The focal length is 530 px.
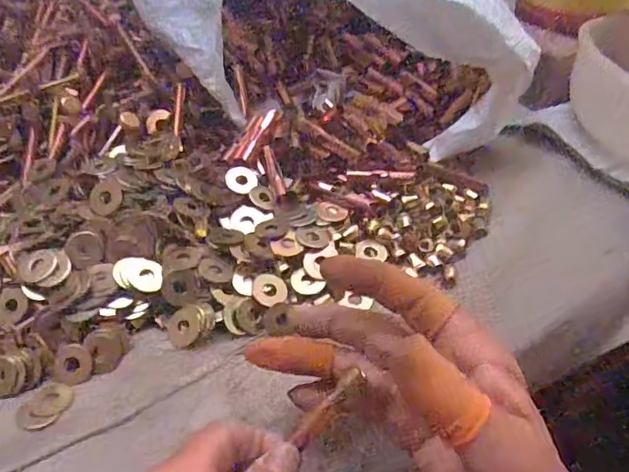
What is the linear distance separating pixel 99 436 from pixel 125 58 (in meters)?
0.270

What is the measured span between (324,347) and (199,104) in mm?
225

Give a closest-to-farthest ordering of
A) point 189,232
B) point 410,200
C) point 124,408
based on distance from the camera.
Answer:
point 124,408 → point 189,232 → point 410,200

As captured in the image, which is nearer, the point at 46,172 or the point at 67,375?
the point at 67,375

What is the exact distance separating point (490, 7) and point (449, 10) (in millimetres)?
29

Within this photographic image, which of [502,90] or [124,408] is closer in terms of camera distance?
[124,408]

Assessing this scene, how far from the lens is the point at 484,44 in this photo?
1.107 ft

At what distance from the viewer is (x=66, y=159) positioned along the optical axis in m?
0.354

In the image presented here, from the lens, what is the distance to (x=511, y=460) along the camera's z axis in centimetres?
22.7

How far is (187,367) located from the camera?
28.7 cm

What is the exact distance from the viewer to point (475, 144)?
373 mm

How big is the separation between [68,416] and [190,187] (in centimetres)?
14.9

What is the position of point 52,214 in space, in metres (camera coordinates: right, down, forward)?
(-0.157, -0.013, 0.317)

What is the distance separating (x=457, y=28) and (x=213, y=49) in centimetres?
15.8

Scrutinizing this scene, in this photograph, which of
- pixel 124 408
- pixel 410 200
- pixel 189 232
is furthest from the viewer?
pixel 410 200

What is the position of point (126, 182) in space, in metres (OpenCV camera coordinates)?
(-0.116, -0.033, 0.329)

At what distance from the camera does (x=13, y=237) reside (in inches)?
12.52

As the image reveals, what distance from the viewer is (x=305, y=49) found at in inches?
17.07

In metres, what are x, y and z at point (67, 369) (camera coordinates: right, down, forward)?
(-0.131, 0.071, 0.281)

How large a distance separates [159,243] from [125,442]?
11.0cm

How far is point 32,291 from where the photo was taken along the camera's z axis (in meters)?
0.293

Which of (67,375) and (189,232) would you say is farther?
(189,232)

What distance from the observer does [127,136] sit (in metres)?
0.354
